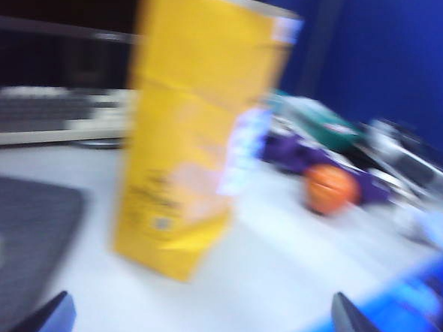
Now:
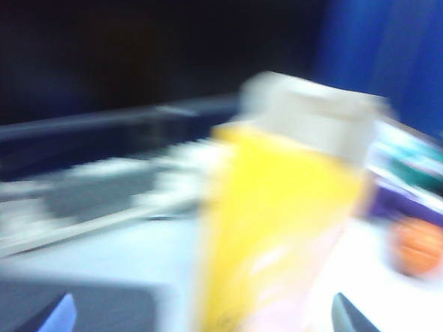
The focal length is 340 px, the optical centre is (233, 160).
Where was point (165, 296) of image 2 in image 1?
[91, 201]
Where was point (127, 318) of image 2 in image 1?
[50, 204]
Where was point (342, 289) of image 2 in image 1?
[259, 215]
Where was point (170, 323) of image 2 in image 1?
[94, 220]
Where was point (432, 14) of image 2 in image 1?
[363, 18]
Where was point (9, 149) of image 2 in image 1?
out of view
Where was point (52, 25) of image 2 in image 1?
out of view
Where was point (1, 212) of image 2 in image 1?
out of view
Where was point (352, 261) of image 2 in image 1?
[271, 198]
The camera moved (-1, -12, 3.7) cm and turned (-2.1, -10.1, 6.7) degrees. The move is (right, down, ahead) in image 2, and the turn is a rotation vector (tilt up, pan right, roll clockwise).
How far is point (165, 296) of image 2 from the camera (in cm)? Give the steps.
Same point in image 1: (91, 201)
Lens distortion: small
With the camera's turn undone = (91, 201) rotated by (2.1, 10.1, -6.7) degrees = (162, 199)
Shift in y = 199 − 296 = -97 px
Pixels from centre = 199 − 160 = 39 px
Depth = (focal length × move down − pixels from centre × move ahead) / shift = (340 × (-12) − 39 × 3.7) / (-97) = (-4080 − 144.3) / (-97) = -4224.3 / (-97) = 43.5 cm
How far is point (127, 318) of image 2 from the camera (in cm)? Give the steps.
Same point in image 1: (50, 204)
Lens distortion: small
With the camera's turn undone = (50, 204) rotated by (2.1, 10.1, -6.7) degrees = (127, 205)
Shift in y = 205 − 318 = -113 px
Pixels from centre = 205 − 160 = 45 px
Depth = (focal length × move down − pixels from centre × move ahead) / shift = (340 × (-12) − 45 × 3.7) / (-113) = (-4080 − 166.5) / (-113) = -4246.5 / (-113) = 37.6 cm
